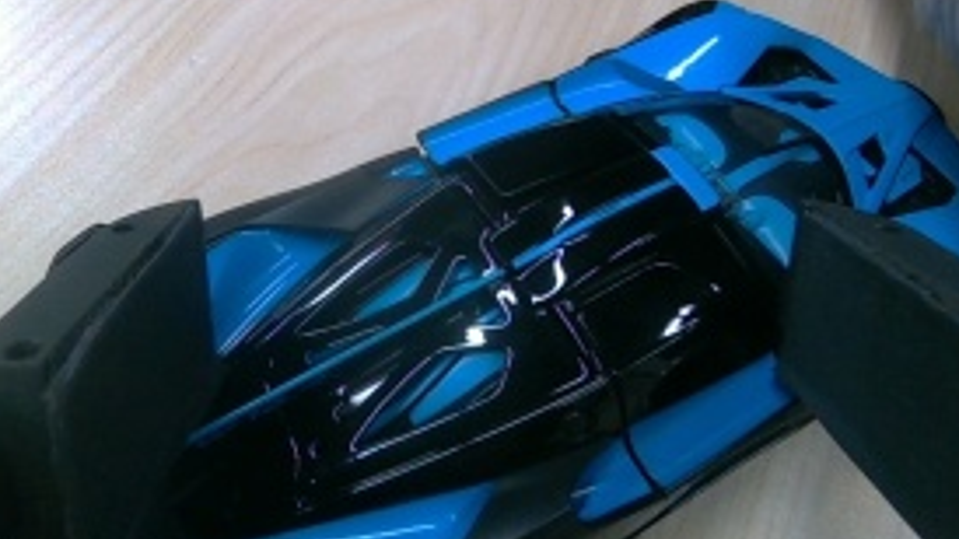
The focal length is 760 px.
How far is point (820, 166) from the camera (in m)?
0.112
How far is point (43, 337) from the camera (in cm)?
6.4
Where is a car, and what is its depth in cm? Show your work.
Location: (498, 299)
Edge pixels: (439, 124), (623, 537)
Span in the image = sqrt((623 - 439)^2 + (537 - 124)^2) = 452 px
Real span: about 6.3 cm
Depth = focal length * real span / span in the image = 760 * 6.3 / 452 = 10.6 cm
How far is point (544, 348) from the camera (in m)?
0.095
